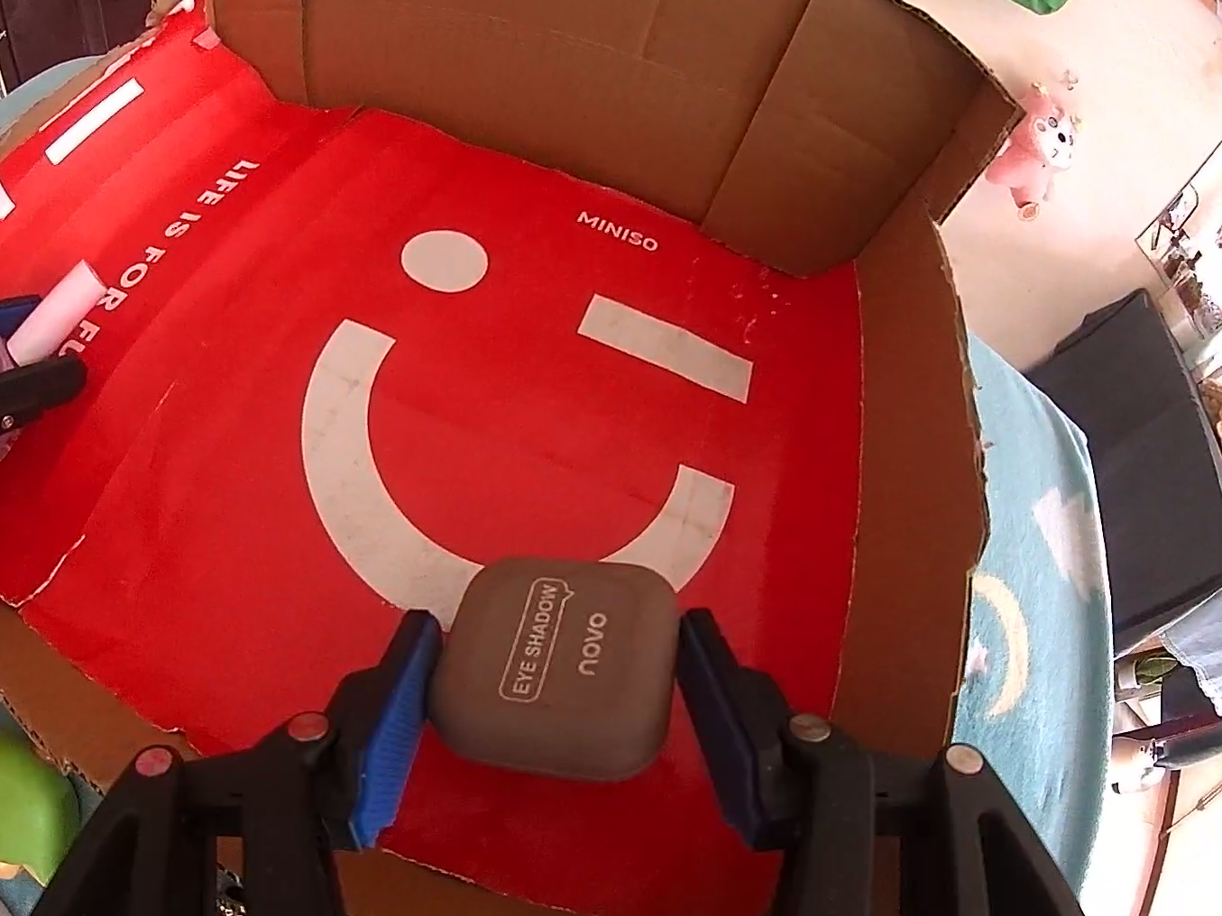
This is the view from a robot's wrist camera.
Looking at the picture, what's the actual width of the eye shadow case? Answer in a sentence. -> I'd put it at 4.7cm.
Which is further into the scene, the eye shadow case or the red liner? Answer in a sentence. -> The red liner is further away.
I want to know how far the red liner at (213, 542) is from the eye shadow case at (555, 668). Tell me briefly. -> Around 10.2cm, point to point.
